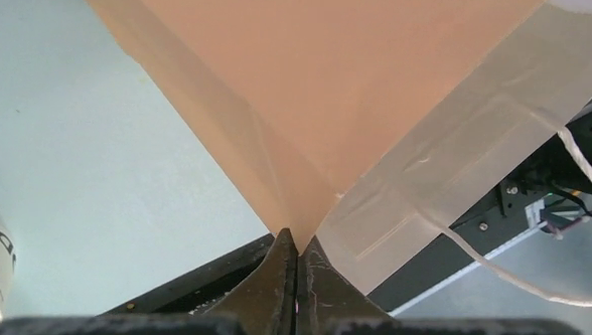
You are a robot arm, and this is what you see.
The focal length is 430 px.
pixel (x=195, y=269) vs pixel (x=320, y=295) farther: pixel (x=195, y=269)
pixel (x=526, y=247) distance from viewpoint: 542mm
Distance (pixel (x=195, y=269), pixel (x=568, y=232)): 488mm
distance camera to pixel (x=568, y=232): 566mm
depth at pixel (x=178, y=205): 370mm
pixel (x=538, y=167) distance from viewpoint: 501mm
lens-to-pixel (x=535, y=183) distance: 505mm
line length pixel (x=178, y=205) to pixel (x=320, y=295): 303mm
